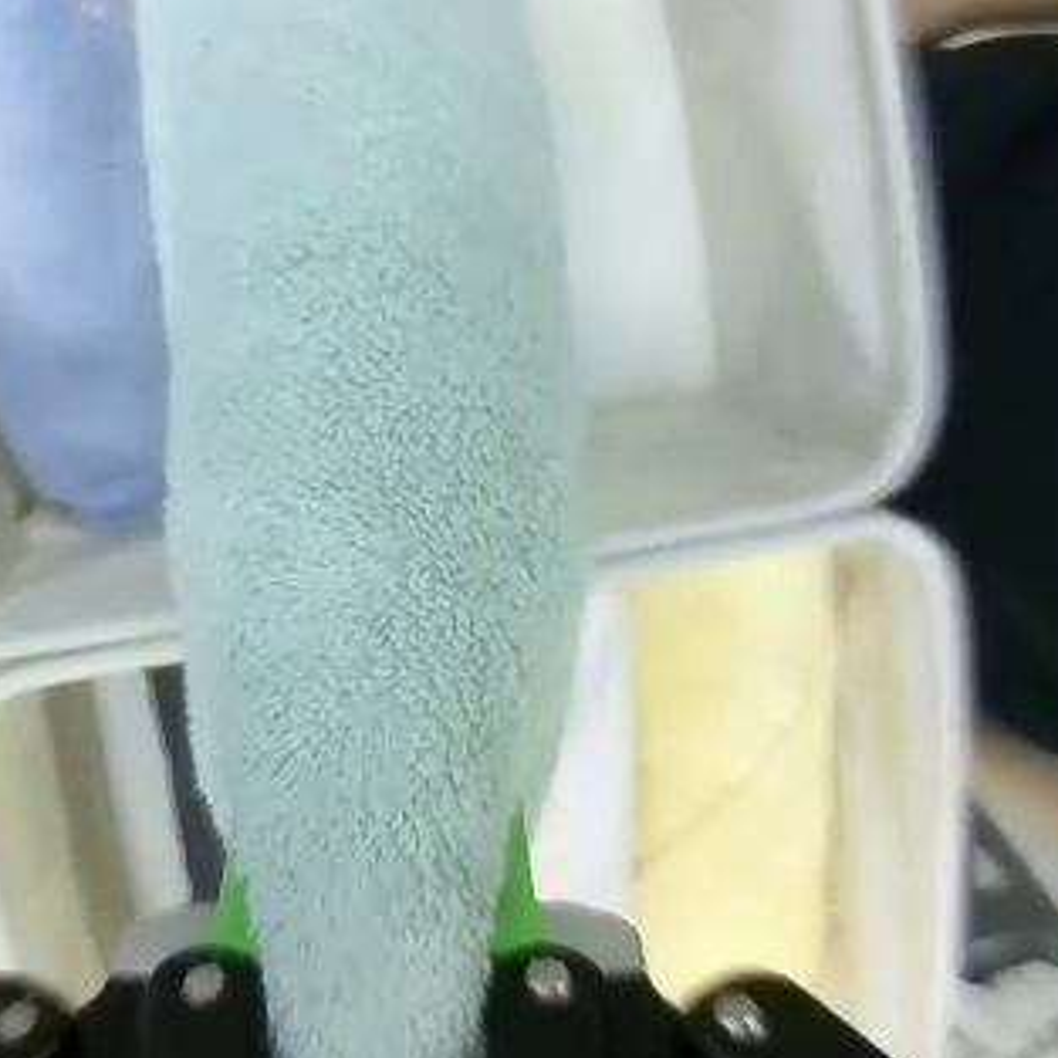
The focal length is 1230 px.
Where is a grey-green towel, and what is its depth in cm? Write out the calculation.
Location: (370, 451)
Endpoints: (166, 534), (578, 510)
Size in pixels = sqrt((578 - 166)**2 + (534 - 510)**2) = 413 px
Real size ~ 4.7 cm
Depth = focal length * real size / size in pixels = 1230 * 4.7 / 413 = 14.0 cm
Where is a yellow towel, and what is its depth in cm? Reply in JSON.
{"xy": [741, 691], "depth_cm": 38.3}
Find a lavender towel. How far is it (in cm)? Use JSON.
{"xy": [32, 248], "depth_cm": 30.9}
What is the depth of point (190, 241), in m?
0.148
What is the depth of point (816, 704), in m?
0.391
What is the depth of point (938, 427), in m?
0.451
